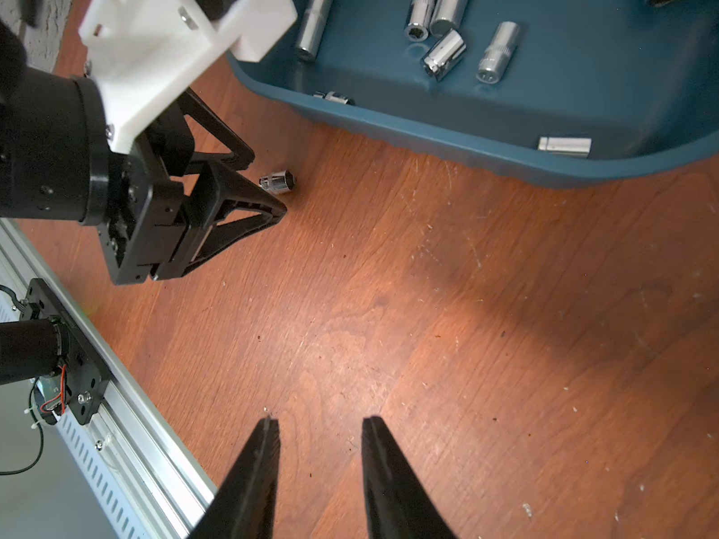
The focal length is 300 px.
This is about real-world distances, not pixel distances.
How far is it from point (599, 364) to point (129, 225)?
0.770ft

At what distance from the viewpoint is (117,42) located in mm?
101

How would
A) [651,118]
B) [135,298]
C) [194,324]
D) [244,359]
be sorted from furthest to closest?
[135,298] → [194,324] → [244,359] → [651,118]

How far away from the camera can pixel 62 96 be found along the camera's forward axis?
4.30 inches

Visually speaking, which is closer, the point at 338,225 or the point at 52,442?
the point at 338,225

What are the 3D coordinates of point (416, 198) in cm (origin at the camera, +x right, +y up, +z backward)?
(3.5, 4.2, -19.6)

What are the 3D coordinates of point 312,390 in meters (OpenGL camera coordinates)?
(-0.035, -0.082, -0.218)

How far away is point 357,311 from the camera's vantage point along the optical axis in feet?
0.682

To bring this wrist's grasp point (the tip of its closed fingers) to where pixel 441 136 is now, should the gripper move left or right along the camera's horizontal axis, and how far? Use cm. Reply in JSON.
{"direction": "right", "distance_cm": 4.3}

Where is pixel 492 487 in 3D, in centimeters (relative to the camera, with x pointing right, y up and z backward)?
(7.3, -11.3, -17.9)

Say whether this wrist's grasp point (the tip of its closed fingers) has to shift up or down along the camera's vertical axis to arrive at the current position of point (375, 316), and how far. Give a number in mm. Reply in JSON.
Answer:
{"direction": "up", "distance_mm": 21}

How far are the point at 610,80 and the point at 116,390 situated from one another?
17.88 inches

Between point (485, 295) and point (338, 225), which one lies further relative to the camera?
point (338, 225)

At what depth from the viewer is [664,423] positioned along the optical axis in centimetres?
15.6

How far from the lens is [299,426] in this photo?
221 millimetres

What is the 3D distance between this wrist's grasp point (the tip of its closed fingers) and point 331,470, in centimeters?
14.2

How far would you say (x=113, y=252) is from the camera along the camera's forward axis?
0.135 meters

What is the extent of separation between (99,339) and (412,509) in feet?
1.280

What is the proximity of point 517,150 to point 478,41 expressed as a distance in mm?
106

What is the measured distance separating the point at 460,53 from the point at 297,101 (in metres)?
0.101

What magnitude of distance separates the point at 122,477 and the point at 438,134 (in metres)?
0.403

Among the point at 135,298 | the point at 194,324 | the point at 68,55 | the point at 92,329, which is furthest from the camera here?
the point at 68,55

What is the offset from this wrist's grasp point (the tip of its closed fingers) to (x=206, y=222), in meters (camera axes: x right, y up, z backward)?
(-0.070, 0.073, -0.054)

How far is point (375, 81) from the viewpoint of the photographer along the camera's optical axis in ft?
0.666

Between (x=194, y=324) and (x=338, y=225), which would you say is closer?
(x=338, y=225)

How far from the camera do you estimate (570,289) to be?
168mm

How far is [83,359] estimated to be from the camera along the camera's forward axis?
300mm
